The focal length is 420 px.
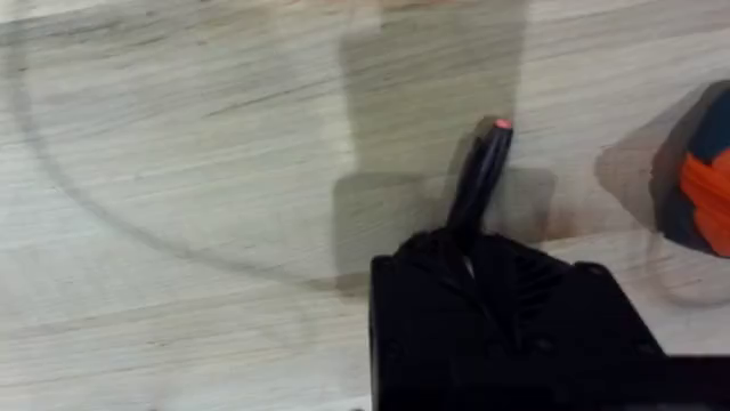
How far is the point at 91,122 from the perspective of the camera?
0.571 feet

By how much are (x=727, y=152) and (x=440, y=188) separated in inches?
4.49

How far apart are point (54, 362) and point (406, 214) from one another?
211mm

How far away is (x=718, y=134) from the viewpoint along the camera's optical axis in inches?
6.82

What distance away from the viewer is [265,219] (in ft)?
0.65

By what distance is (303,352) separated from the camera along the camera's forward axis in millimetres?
239

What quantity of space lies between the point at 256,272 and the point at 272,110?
0.08 metres

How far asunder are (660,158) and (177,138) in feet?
0.73

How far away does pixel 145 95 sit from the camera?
17.1 centimetres

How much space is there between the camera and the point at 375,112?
180mm

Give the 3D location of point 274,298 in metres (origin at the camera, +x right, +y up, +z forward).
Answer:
(-0.046, -0.047, 0.220)

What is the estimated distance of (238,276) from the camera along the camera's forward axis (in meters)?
0.21

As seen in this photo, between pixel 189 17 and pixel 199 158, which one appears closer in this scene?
pixel 189 17

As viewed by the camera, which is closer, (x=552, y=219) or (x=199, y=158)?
(x=199, y=158)

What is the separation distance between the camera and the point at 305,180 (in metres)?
0.19

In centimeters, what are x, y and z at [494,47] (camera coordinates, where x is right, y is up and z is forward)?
(5.4, 6.7, 17.0)

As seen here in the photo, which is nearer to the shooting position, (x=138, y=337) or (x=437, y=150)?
(x=437, y=150)

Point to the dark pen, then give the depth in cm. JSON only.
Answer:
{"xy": [479, 171], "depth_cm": 20.1}
